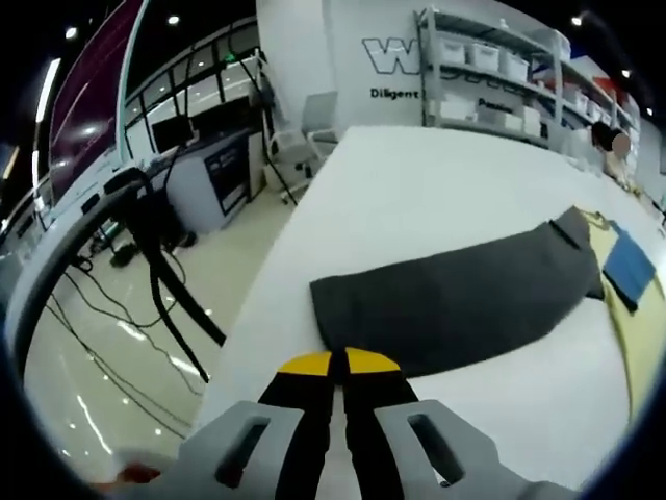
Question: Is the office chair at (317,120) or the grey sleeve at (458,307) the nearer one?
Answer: Weighing the office chair at (317,120) against the grey sleeve at (458,307) for camera distance, the nearer is the grey sleeve.

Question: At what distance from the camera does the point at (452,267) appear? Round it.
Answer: Seen from the camera, the point at (452,267) lies at a depth of 0.16 m.

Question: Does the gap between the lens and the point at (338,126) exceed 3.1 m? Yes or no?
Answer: No

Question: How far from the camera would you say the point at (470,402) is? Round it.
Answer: From the look of it, the point at (470,402) is 0.09 m from the camera.

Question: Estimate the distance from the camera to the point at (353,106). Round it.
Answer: The image puts the point at (353,106) at a depth of 2.07 m.

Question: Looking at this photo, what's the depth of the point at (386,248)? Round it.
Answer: Relative to the camera, the point at (386,248) sits at a depth of 0.20 m.

